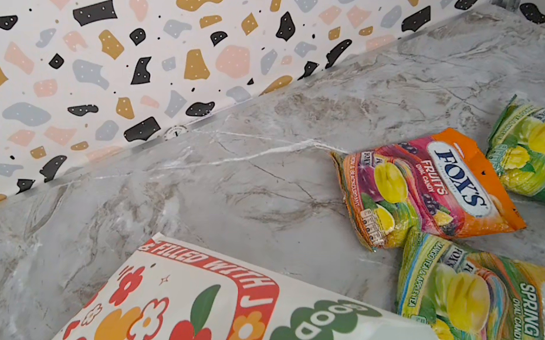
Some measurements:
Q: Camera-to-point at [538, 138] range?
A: 51.1 cm.
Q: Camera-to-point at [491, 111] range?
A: 59.6 cm.
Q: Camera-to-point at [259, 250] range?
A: 46.8 cm.
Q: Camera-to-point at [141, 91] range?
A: 56.2 cm.
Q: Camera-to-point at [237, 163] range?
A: 55.2 cm.
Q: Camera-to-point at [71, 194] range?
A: 52.5 cm.
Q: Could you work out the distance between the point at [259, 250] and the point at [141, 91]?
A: 28.1 cm.
